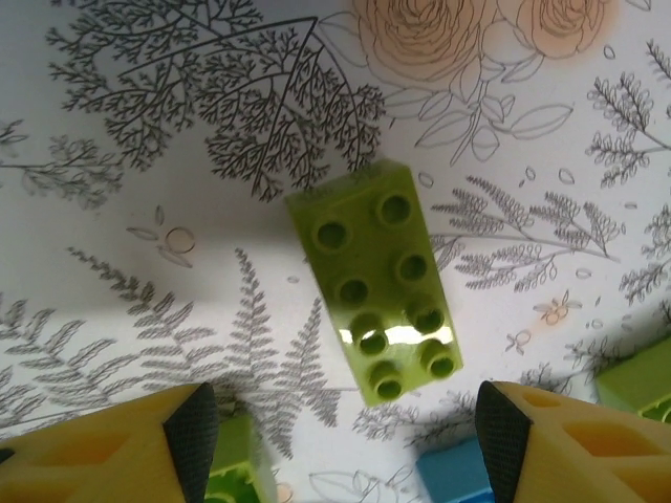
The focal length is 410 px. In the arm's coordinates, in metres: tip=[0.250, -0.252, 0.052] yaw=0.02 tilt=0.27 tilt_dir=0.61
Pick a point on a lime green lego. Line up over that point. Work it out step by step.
Lime green lego: at (360, 224)
Spot straight below the gripper: (318, 327)
Error right in the image: about 0.008 m
Error up in the image: about 0.038 m
Image right, in the arm's axes = (cos(yaw), sin(yaw)) = (cos(0.02), sin(0.02)) = (1.000, 0.020)
Image up, in the arm's axes = (-sin(yaw), cos(yaw)) = (-0.020, 1.000)
Move = error right * image right + error up * image up = 0.008 * (1.000, 0.020) + 0.038 * (-0.020, 1.000) = (0.007, 0.038) m
New position = tip + move = (0.250, -0.252) + (0.007, 0.038) = (0.257, -0.214) m
Length of the move = sqrt(0.007^2 + 0.038^2) = 0.039 m
Lined up before the move (within 0.02 m)? 0.039 >= 0.02, so no
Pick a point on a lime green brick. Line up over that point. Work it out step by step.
Lime green brick: at (636, 385)
Spot straight below the gripper: (318, 327)
Error right in the image: about 0.110 m
Error up in the image: about -0.029 m
Image right, in the arm's axes = (cos(yaw), sin(yaw)) = (cos(0.02), sin(0.02)) = (1.000, 0.020)
Image up, in the arm's axes = (-sin(yaw), cos(yaw)) = (-0.020, 1.000)
Move = error right * image right + error up * image up = 0.110 * (1.000, 0.020) + (-0.029) * (-0.020, 1.000) = (0.111, -0.027) m
New position = tip + move = (0.250, -0.252) + (0.111, -0.027) = (0.361, -0.279) m
Length of the move = sqrt(0.111^2 + (-0.027)^2) = 0.114 m
Lined up before the move (within 0.02 m)? 0.114 >= 0.02, so no
